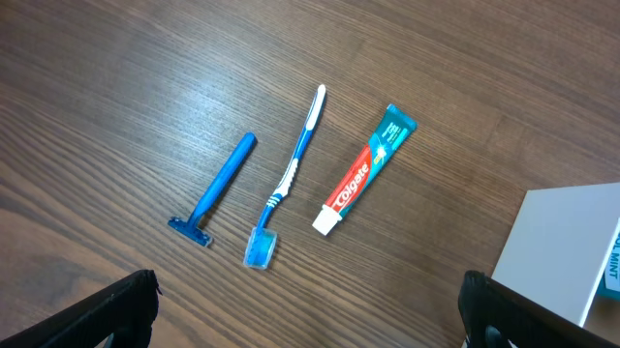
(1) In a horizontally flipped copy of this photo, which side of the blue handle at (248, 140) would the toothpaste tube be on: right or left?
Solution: left
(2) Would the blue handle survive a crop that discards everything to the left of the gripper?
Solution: no
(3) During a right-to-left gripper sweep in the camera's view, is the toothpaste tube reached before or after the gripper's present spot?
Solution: before
